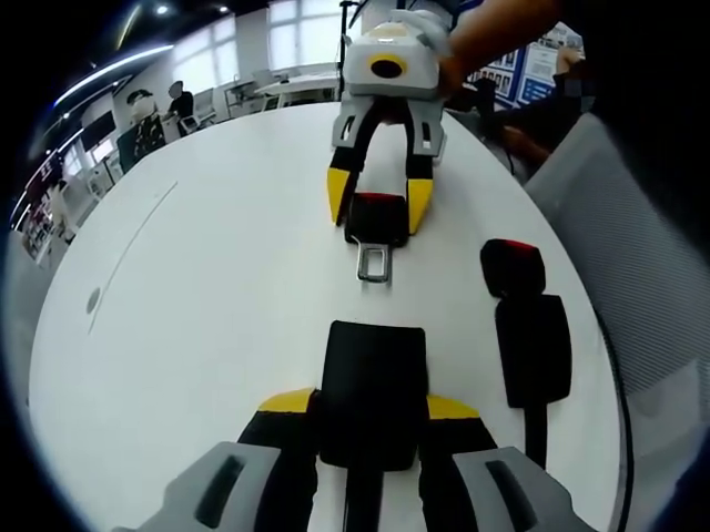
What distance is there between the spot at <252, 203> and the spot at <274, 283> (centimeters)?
~12.5cm
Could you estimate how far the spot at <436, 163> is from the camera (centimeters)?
~17.9cm
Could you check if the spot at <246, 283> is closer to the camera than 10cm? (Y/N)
N
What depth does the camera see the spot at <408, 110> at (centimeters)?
~16.6cm
